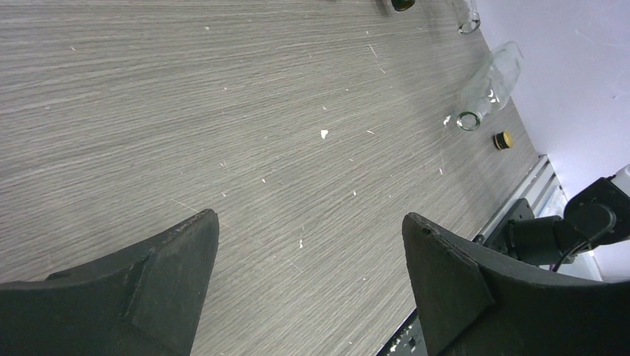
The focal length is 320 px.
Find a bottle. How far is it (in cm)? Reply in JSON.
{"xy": [486, 90], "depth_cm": 44.4}
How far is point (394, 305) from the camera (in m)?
0.297
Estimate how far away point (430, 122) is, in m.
0.421
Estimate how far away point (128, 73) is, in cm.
21.1
